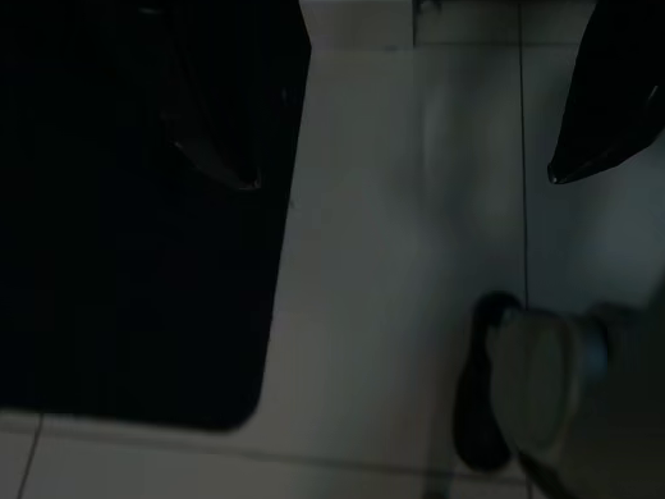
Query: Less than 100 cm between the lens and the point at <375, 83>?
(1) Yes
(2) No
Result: (1) Yes
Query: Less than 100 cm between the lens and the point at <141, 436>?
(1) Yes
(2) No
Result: (1) Yes
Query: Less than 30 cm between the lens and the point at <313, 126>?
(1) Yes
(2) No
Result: (2) No
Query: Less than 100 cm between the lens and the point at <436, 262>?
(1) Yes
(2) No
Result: (1) Yes
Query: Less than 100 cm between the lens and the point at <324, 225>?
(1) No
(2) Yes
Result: (2) Yes
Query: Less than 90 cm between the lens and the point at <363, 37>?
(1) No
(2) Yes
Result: (2) Yes
